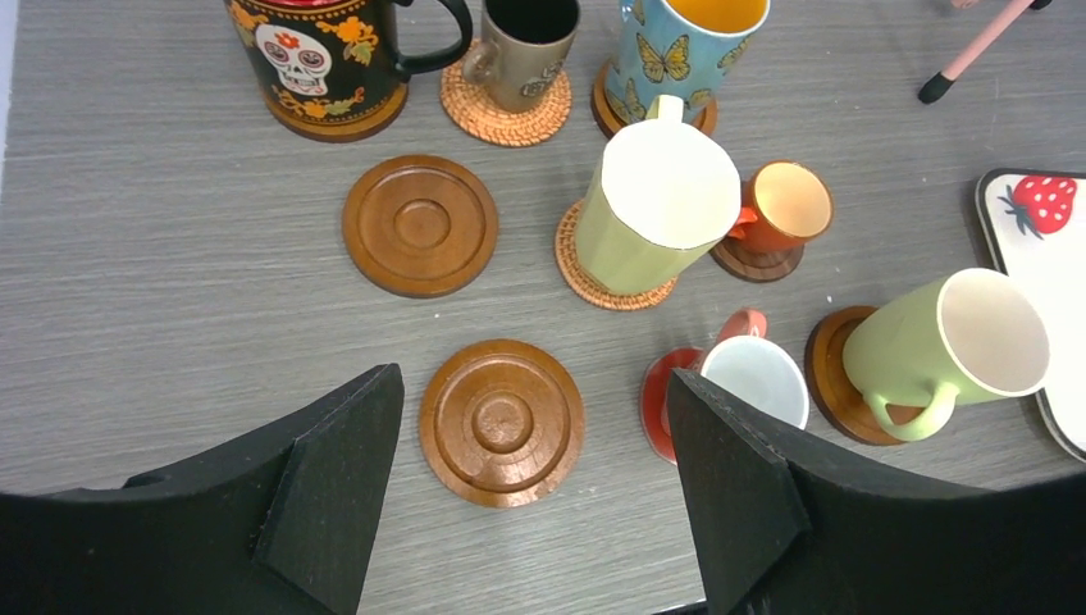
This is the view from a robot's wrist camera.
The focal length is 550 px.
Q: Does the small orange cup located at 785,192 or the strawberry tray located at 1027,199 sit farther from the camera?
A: strawberry tray
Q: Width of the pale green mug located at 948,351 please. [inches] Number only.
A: 2.9
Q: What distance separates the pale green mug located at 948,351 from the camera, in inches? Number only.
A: 12.7
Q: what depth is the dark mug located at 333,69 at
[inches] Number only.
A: 13.8
